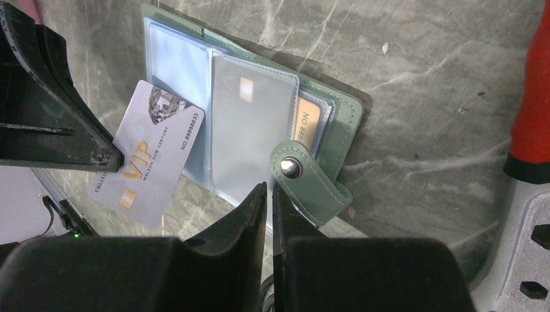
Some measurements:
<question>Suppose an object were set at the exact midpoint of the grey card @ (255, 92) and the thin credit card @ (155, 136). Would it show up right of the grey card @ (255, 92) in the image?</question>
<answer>No</answer>
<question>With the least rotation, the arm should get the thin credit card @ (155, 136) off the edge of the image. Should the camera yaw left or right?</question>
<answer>Right</answer>
